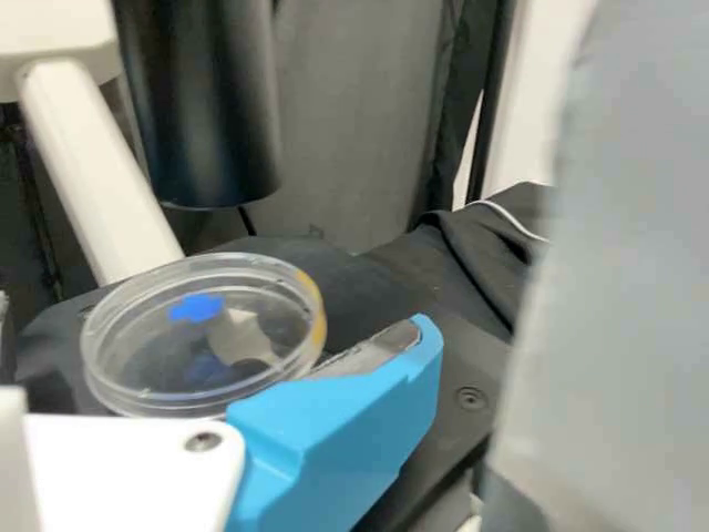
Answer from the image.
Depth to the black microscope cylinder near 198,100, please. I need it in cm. 14.0 centimetres.
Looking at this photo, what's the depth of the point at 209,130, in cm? 14.5 centimetres.
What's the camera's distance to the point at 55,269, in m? 0.815 metres.
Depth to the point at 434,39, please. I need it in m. 0.890 metres.
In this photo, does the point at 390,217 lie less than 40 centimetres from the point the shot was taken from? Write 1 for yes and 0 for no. 0
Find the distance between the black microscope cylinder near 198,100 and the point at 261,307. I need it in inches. 4.1 inches.
